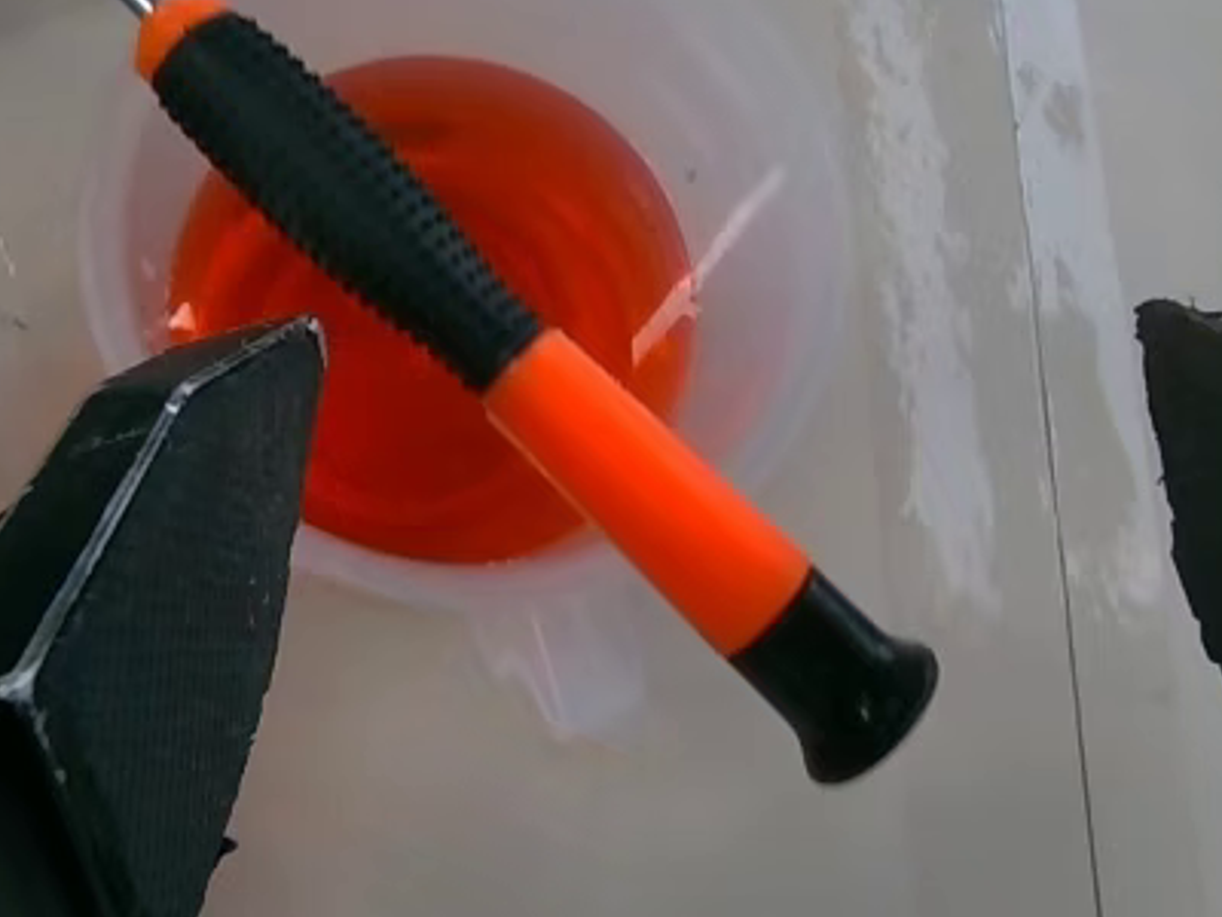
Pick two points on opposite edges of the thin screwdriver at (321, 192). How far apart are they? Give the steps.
Real span ≈ 1.3 cm
Edges: (282, 232), (379, 135)
Apparent span = √((379 - 282)² + (232 - 135)²) = 137 px
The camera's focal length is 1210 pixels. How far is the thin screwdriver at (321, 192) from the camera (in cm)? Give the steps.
Distance from the camera = focal length · real span / apparent span = 1210 · 1.3 / 137 = 11.5 cm
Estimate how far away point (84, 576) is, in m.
0.062
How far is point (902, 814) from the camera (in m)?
0.189
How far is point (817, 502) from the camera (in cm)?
20.0
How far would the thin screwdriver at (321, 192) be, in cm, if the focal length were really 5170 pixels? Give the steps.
Distance from the camera = focal length · real span / apparent span = 5170 · 1.3 / 137 = 49.1 cm
